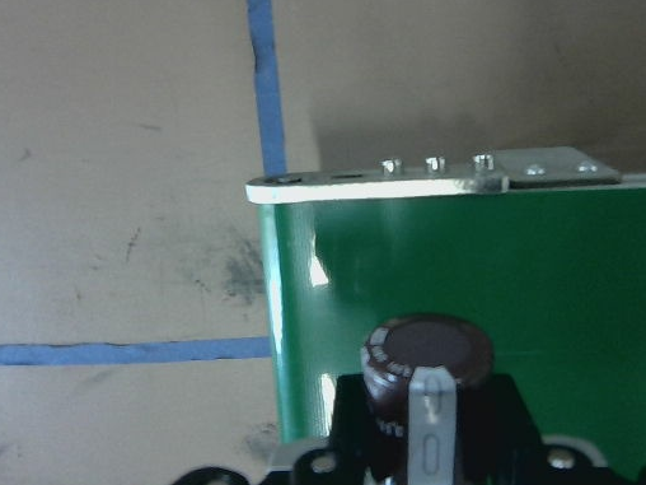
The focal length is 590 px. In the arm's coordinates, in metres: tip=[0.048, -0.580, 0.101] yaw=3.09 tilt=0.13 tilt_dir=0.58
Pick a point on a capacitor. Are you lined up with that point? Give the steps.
Capacitor: at (425, 367)
Going straight down, the gripper lands at: (422, 412)
Error right in the picture ≈ 0.001 m
Error up in the picture ≈ 0.022 m
Picture right, in the arm's axes = (cos(yaw), sin(yaw)) = (cos(3.09), sin(3.09)) = (-0.999, 0.052)
Picture up, in the arm's axes = (-sin(yaw), cos(yaw)) = (-0.052, -0.999)
Move = error right × picture right + error up × picture up = 0.001 × (-0.999, 0.052) + 0.022 × (-0.052, -0.999) = (-0.002, -0.022) m
New position = tip + move = (0.048, -0.580) + (-0.002, -0.022) = (0.046, -0.602) m
Length of the move = √((-0.002)² + (-0.022)²) = 0.022 m
Lined up (within 0.02 m)? 0.022 ≥ 0.02, so no
